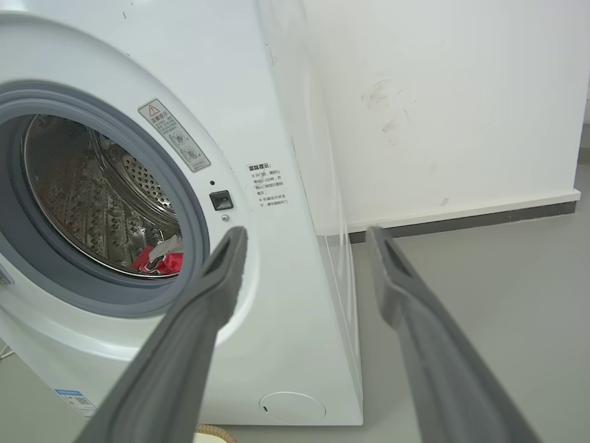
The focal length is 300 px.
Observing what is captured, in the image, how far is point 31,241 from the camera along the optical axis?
0.47 meters

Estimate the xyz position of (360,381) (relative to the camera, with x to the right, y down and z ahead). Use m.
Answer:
(0.123, 0.300, 0.566)

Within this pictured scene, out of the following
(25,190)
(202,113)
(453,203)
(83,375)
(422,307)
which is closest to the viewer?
(422,307)

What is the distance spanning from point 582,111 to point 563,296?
47.9 centimetres

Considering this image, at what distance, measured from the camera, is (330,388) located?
0.48m

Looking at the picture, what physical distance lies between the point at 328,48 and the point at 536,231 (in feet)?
2.58

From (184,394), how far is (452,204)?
1.00 meters

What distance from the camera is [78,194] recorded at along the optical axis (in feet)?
2.30

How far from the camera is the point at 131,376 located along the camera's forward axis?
6.2 centimetres

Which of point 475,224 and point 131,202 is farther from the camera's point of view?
point 475,224

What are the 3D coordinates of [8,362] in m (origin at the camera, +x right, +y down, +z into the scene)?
(-0.939, 0.463, 0.969)

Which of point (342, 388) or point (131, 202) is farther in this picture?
point (131, 202)

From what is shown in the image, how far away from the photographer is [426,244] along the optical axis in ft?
3.09

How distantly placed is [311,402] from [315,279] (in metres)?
0.27

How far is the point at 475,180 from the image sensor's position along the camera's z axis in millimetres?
872

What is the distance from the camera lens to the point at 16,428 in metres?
0.73

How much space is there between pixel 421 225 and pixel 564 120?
0.46 metres

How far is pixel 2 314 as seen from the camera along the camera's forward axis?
1.610 ft

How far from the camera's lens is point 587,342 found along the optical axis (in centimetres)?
55.7

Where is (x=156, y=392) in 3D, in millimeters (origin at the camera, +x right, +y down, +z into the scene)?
(-27, 34, 60)

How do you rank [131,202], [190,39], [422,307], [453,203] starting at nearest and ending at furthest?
[422,307] → [190,39] → [131,202] → [453,203]

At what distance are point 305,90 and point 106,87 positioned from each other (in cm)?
24.8

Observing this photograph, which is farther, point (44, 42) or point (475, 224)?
point (475, 224)
